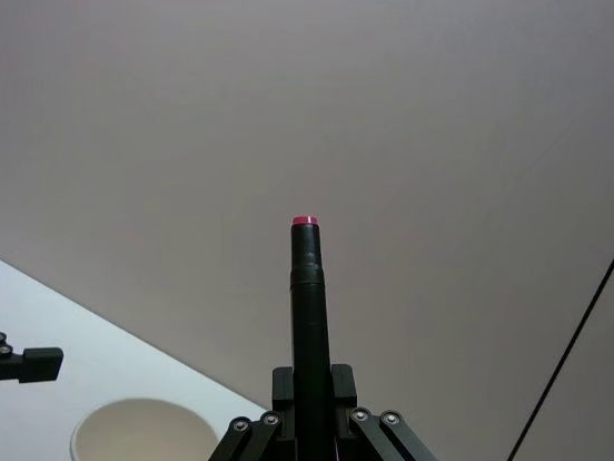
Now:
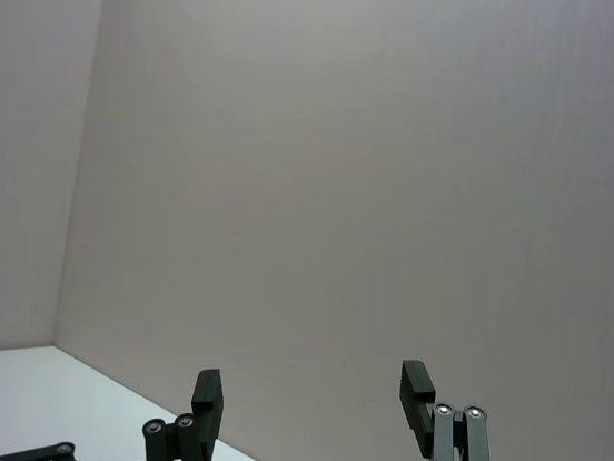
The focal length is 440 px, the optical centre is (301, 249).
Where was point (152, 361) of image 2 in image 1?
[26, 233]
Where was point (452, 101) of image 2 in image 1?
[334, 57]
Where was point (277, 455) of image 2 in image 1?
[146, 325]
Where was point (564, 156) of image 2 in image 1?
[405, 131]
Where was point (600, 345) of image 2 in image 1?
[393, 273]
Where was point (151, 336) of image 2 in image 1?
[25, 210]
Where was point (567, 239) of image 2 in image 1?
[391, 196]
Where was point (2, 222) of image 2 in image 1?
out of view
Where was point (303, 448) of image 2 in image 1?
[168, 321]
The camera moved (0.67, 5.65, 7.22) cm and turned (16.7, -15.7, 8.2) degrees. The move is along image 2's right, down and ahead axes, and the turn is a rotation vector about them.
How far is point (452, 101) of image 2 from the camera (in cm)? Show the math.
Match in image 1: (334, 57)
Lens distortion: small
Corrected for the turn = (334, 57) rotated by (-16.7, 15.7, -8.2) degrees = (435, 179)
Parallax in y = 179 - 101 = 78 px
Pixels from centre = 179 - 249 = -70 px
Depth = (focal length × move down - pixels from centre × move ahead) / parallax = (440 × 5.65 - (-70) × 7.22) / 78 = (2486 - (-505.4)) / 78 = 2991.4 / 78 = 38.4 cm
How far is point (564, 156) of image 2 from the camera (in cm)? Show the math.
Match in image 1: (405, 131)
Lens distortion: small
Corrected for the turn = (405, 131) rotated by (-16.7, 15.7, -8.2) degrees = (527, 234)
Parallax in y = 234 - 156 = 78 px
Pixels from centre = 234 - 249 = -15 px
Depth = (focal length × move down - pixels from centre × move ahead) / parallax = (440 × 5.65 - (-15) × 7.22) / 78 = (2486 - (-108.3)) / 78 = 2594.3 / 78 = 33.3 cm
